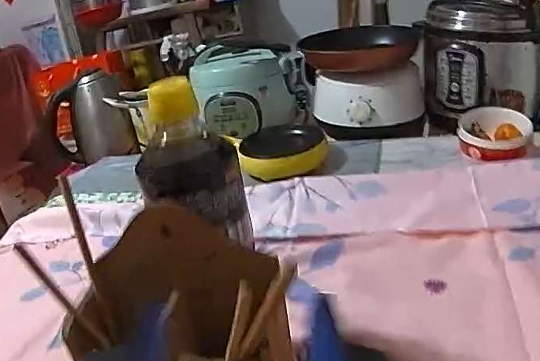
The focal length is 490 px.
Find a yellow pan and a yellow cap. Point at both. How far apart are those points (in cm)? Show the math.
Yellow pan: pixel (286, 150), depth ~ 78.1 cm
Yellow cap: pixel (173, 100), depth ~ 32.2 cm
Gap across the image ~ 12.3 cm
Depth gap = 78.1 - 32.2 = 45.9 cm
Total distance = sqrt(gap across the image**2 + depth gap**2) = sqrt(12.3**2 + 45.9**2) = 47.5 cm
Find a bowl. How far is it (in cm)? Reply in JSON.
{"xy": [474, 147], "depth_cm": 64.6}
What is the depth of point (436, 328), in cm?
41.0
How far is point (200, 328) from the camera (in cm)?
34.1
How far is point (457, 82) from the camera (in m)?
0.809
